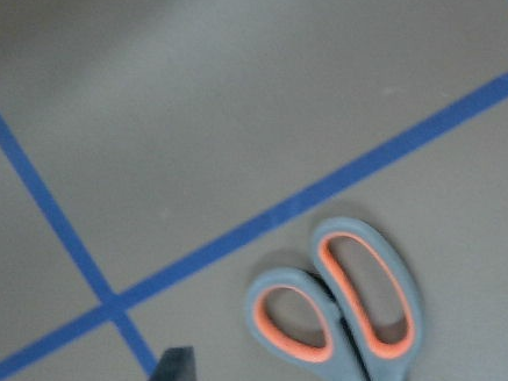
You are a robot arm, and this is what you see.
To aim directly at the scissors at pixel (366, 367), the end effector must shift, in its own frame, down.
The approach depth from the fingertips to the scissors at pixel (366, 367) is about 8.5 centimeters.
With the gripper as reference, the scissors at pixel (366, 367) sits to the right.
